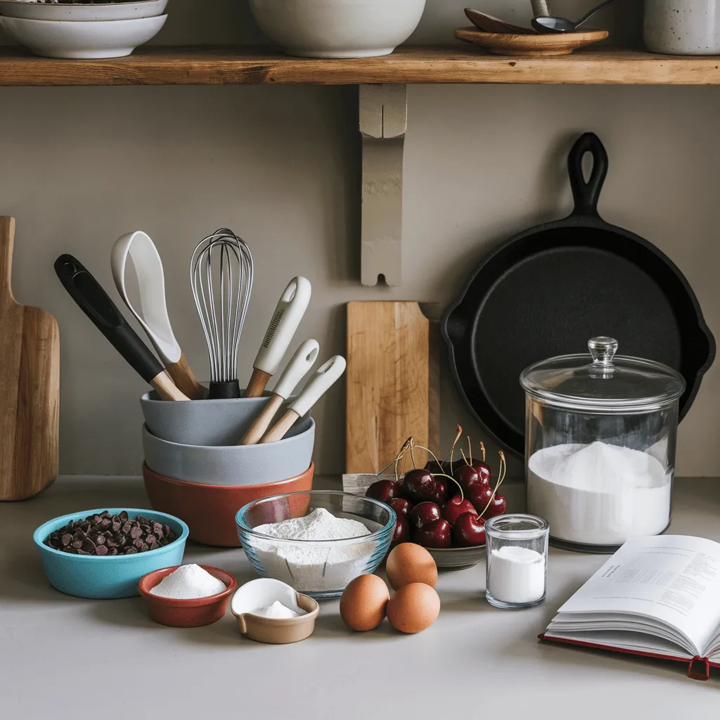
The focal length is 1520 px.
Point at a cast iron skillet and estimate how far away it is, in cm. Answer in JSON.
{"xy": [571, 305], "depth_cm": 165.7}
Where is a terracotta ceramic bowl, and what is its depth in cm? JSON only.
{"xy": [214, 503], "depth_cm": 148.6}
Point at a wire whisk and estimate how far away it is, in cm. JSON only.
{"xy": [221, 304], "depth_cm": 158.6}
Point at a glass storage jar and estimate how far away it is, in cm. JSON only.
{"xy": [600, 445], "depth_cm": 150.6}
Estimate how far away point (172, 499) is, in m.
1.499
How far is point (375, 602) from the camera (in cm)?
133.9
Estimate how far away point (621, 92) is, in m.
1.619
